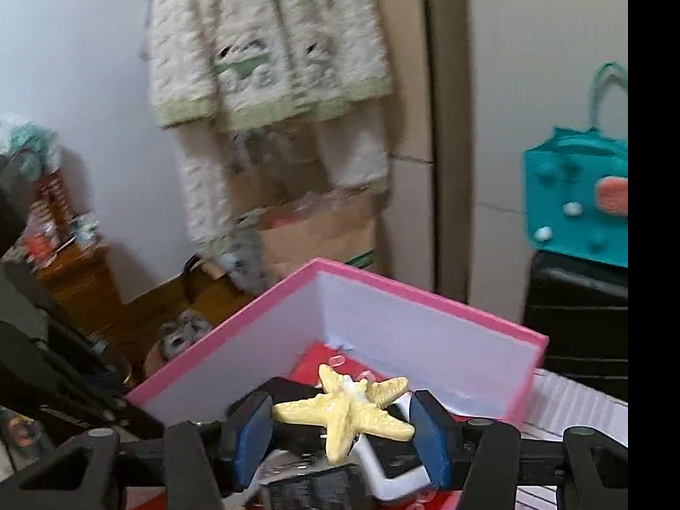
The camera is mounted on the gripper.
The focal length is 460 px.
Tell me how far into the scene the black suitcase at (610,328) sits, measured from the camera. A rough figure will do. 72 centimetres
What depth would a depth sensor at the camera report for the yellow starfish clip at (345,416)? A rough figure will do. 14 centimetres
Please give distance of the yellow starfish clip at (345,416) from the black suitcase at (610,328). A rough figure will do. 80 centimetres
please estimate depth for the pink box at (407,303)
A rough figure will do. 36 centimetres
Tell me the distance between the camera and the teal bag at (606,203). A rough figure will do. 67 centimetres
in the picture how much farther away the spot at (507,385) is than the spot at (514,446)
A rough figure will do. 24 centimetres
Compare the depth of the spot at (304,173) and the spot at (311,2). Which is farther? the spot at (304,173)
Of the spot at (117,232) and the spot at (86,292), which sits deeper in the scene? the spot at (117,232)
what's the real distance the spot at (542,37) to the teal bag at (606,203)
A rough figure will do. 38 centimetres
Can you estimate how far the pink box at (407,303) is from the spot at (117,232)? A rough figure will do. 143 centimetres
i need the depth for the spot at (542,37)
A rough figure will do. 79 centimetres
